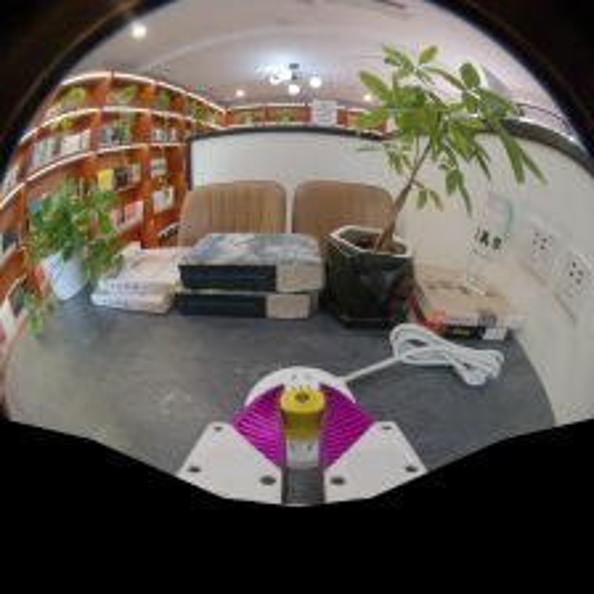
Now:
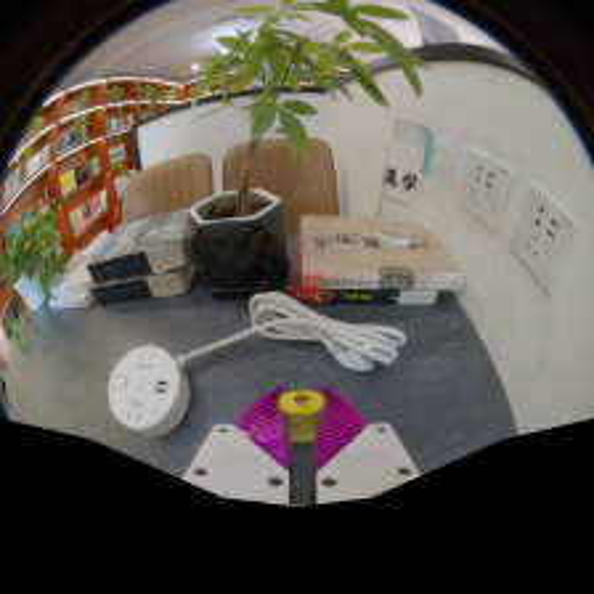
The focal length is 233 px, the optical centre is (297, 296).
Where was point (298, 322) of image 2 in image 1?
[435, 349]
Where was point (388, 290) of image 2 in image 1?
[481, 327]
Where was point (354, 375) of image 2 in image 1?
[471, 389]
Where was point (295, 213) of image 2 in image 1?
hidden
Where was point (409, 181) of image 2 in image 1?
[496, 243]
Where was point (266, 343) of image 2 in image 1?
[406, 368]
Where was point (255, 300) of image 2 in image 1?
[399, 330]
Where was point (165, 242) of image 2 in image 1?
[302, 261]
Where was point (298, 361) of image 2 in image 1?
[434, 382]
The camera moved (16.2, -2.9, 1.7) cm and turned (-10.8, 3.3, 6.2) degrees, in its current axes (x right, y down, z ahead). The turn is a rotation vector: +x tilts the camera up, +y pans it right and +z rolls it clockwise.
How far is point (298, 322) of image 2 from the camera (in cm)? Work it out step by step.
Match in image 1: (435, 349)
Lens distortion: too large to triangulate
Depth ≈ 24.2 cm
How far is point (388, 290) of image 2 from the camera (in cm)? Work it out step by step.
Match in image 1: (481, 327)
Lens distortion: too large to triangulate
Depth ≈ 28.3 cm
